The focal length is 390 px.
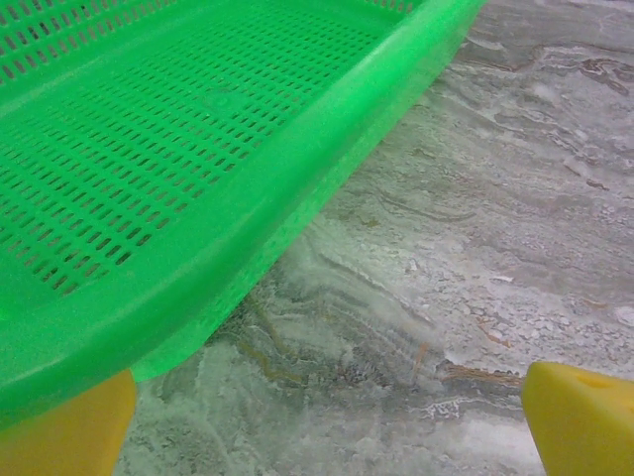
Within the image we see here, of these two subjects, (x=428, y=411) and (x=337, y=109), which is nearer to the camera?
(x=337, y=109)

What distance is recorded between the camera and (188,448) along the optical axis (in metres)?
0.132

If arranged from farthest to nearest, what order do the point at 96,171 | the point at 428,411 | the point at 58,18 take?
the point at 58,18 > the point at 96,171 > the point at 428,411

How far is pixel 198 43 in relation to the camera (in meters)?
0.266

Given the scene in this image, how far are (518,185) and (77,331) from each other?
0.214 m

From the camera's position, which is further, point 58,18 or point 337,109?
point 58,18

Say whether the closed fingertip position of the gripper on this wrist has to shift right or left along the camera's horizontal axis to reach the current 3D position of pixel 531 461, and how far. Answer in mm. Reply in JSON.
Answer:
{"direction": "right", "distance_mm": 71}

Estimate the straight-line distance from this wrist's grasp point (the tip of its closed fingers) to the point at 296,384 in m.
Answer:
0.058

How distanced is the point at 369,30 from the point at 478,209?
0.533 feet

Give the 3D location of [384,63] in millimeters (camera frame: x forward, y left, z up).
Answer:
(131, -21, 59)

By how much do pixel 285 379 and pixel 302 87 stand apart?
171 mm

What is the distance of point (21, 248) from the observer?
163 mm

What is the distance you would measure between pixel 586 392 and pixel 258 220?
76mm

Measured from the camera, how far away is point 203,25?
0.920 feet

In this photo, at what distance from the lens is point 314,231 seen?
19.0cm

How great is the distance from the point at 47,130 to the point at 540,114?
11.69 inches

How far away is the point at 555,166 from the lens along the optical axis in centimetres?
22.3

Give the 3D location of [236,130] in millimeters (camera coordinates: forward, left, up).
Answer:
(212, 47, 59)

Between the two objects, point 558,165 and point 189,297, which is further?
point 558,165

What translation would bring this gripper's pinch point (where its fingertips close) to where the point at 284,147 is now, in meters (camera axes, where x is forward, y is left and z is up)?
(0.012, 0.011, 0.059)

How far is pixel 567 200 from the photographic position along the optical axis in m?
0.207

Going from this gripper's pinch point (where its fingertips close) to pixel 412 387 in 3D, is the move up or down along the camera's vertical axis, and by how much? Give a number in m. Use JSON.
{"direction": "down", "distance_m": 0.021}

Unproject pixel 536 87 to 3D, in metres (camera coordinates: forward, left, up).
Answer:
(0.272, -0.152, 0.107)

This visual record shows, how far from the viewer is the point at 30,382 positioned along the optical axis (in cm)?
6.9

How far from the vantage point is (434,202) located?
0.204 m

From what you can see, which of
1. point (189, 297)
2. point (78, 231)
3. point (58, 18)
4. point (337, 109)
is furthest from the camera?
point (58, 18)

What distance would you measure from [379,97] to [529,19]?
0.302m
